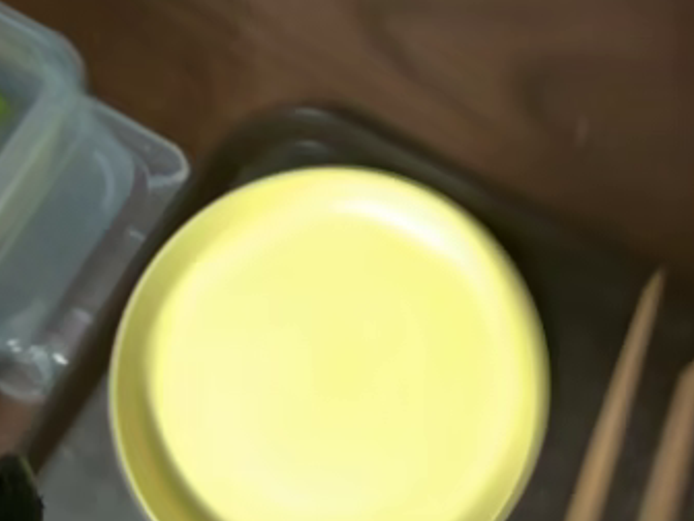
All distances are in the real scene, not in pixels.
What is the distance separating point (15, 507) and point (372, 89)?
28.4 cm

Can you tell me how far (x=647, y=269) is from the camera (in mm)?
305

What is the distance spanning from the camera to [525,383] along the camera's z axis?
28.6 centimetres

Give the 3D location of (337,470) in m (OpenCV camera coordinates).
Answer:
(-0.004, 0.092, 0.294)

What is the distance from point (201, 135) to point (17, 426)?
0.166 m

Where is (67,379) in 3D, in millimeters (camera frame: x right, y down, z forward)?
(-131, 56, 315)

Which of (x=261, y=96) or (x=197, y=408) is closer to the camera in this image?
(x=197, y=408)

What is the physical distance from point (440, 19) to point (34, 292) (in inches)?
9.67

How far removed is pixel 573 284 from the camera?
0.305m

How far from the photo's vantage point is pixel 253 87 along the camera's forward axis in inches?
13.69

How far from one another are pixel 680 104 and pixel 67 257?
309 millimetres

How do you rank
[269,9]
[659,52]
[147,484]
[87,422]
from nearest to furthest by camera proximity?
1. [147,484]
2. [87,422]
3. [659,52]
4. [269,9]

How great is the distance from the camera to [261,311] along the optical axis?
314 millimetres

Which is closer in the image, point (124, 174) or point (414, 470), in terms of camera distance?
point (414, 470)

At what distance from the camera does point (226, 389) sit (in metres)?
0.307

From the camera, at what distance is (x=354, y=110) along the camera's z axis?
338mm

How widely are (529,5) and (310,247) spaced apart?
170 millimetres

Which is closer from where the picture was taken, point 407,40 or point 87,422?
point 87,422

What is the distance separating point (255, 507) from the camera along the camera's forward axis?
293 millimetres

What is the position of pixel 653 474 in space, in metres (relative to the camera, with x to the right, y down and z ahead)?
(0.131, 0.091, 0.281)

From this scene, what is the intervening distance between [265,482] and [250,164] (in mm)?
151

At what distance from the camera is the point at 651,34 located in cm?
33.5

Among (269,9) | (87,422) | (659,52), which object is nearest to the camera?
(87,422)
